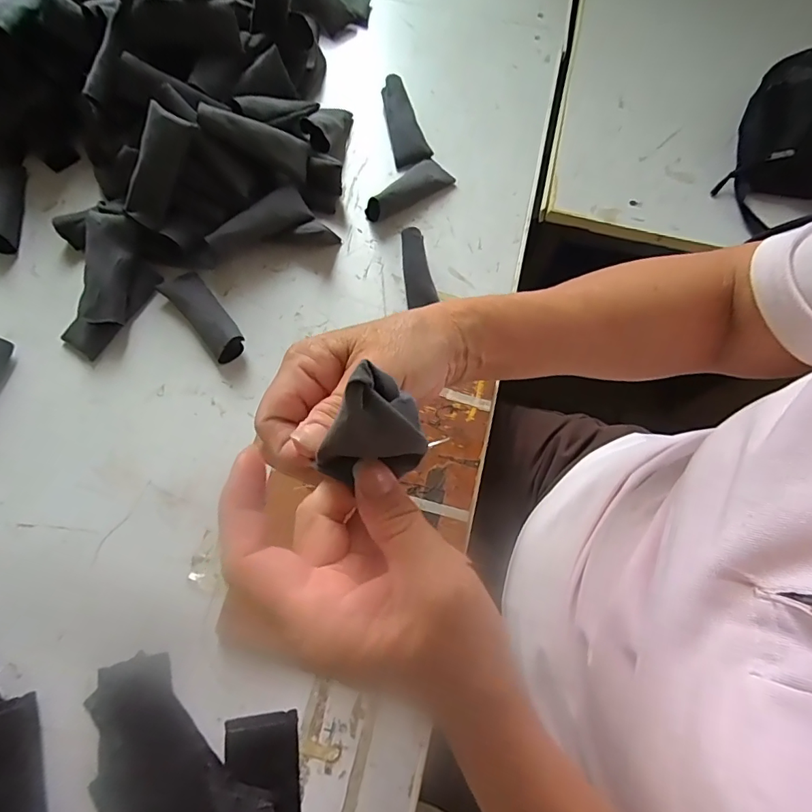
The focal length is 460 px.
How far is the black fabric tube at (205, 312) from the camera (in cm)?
44.7
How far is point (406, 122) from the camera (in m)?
0.522
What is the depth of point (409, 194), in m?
0.484
